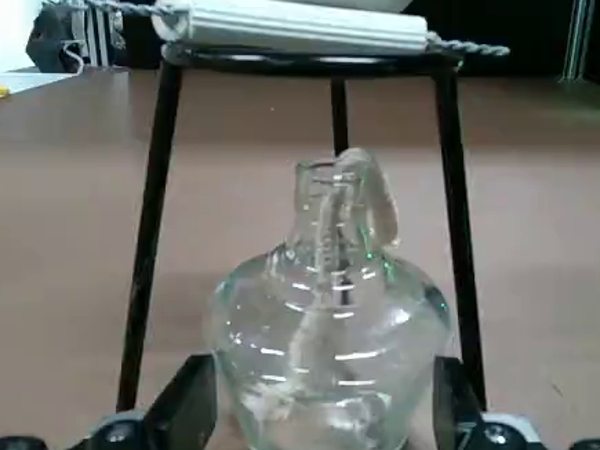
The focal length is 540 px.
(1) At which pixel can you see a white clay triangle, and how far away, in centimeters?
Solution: (x=291, y=20), 10.9cm
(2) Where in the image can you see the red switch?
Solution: Not in this picture.
